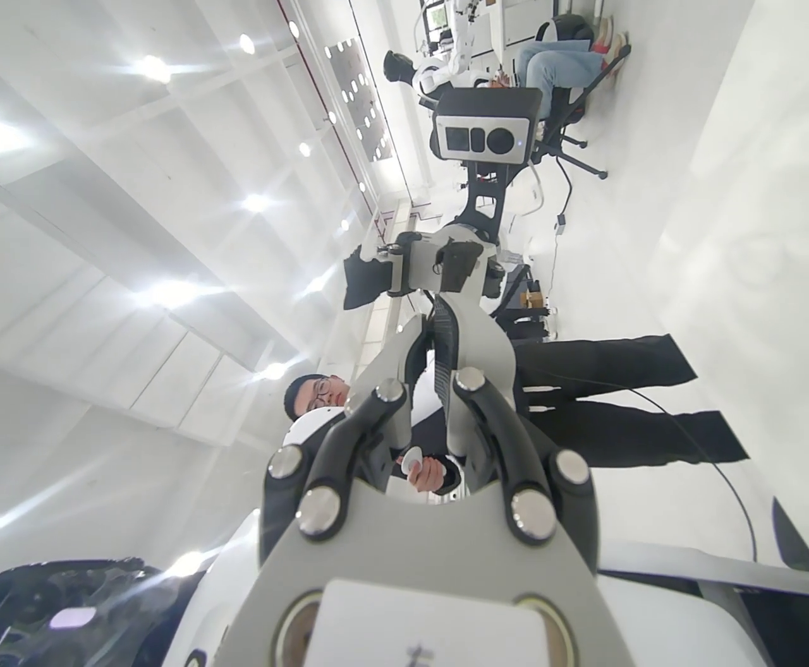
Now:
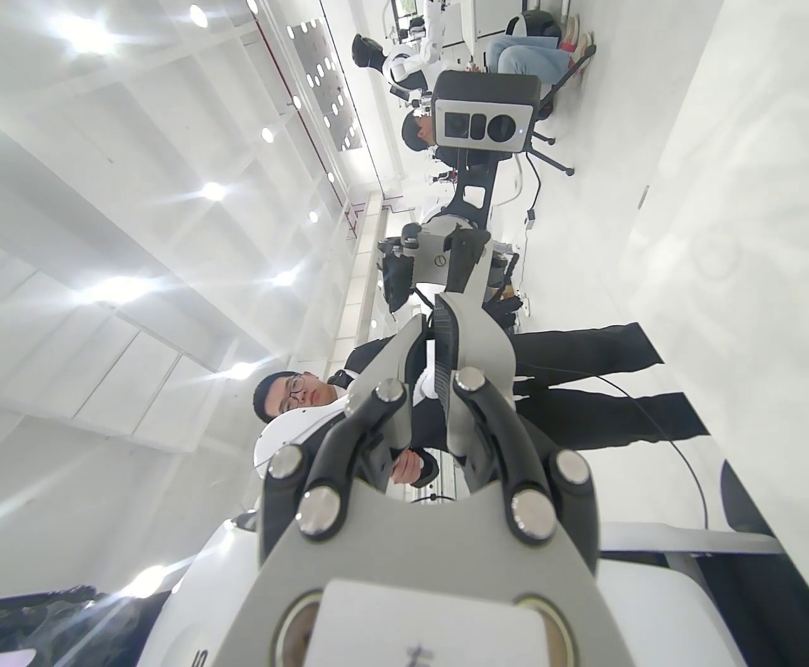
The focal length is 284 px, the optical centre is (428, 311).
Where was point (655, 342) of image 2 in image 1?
[688, 354]
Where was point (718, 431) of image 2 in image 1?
[754, 449]
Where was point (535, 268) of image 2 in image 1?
[565, 275]
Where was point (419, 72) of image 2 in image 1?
[448, 83]
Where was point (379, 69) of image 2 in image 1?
[409, 83]
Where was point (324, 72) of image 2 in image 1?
[358, 87]
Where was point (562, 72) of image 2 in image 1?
[595, 74]
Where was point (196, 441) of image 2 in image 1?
[233, 435]
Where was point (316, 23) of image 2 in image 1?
[351, 42]
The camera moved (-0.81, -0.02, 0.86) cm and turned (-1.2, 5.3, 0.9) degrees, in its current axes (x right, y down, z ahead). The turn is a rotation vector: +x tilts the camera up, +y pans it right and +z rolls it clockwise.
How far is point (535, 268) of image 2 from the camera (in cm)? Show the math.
In image 1: (565, 275)
Lens distortion: small
Corrected for the turn = (565, 275) rotated by (1.2, -5.3, -0.9) degrees = (534, 269)
Parallax in x = 534 - 535 = -1 px, too small to triangulate
Estimated depth ≈ 329.1 cm
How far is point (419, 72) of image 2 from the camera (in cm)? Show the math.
In image 1: (448, 83)
Lens distortion: small
Corrected for the turn = (448, 83) rotated by (1.2, -5.3, -0.9) degrees = (418, 73)
Parallax in x = 418 - 419 = -1 px, too small to triangulate
Estimated depth ≈ 214.2 cm
